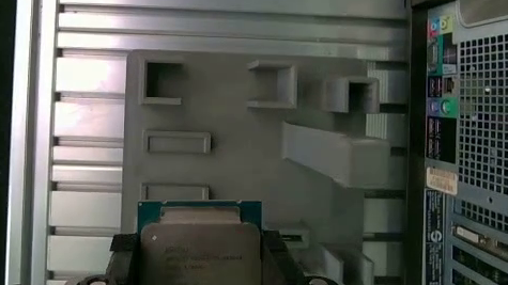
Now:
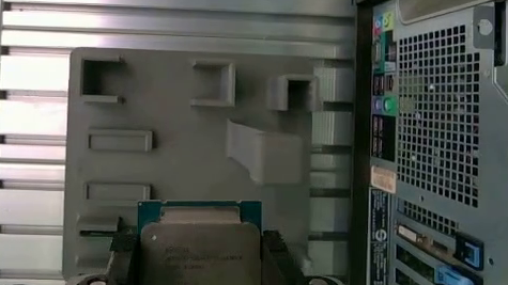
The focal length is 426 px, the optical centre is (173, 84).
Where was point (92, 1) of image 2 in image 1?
[147, 3]
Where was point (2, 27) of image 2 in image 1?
[58, 29]
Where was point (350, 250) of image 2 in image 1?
[404, 251]
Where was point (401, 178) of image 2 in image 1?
[464, 180]
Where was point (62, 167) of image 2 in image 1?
[119, 168]
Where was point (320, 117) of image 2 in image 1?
[373, 119]
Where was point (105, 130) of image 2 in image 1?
[163, 132]
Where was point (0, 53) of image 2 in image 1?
[56, 55]
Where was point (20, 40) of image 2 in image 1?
[76, 41]
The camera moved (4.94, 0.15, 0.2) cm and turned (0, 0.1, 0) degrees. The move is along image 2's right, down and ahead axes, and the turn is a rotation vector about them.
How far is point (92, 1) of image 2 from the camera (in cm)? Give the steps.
Match in image 1: (147, 3)
Lens distortion: small
Corrected for the turn = (147, 3) rotated by (0, -0.1, 0) degrees = (146, 3)
Parallax in x = 146 - 92 = 54 px
Pixels from centre = 146 - 173 = -27 px
Depth = (focal length * move right - pixels from centre * move ahead) / parallax = (426 * 4.94 - (-27) * 0.2) / 54 = (2104.44 - (-5.4)) / 54 = 2109.84 / 54 = 39.1 cm
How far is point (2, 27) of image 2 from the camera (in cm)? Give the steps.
Match in image 1: (58, 29)
Lens distortion: small
Corrected for the turn = (58, 29) rotated by (0, -0.1, 0) degrees = (57, 29)
Parallax in x = 57 - 2 = 55 px
Pixels from centre = 57 - 173 = -116 px
Depth = (focal length * move right - pixels from centre * move ahead) / parallax = (426 * 4.94 - (-116) * 0.2) / 55 = (2104.44 - (-23.2)) / 55 = 2127.64 / 55 = 38.7 cm
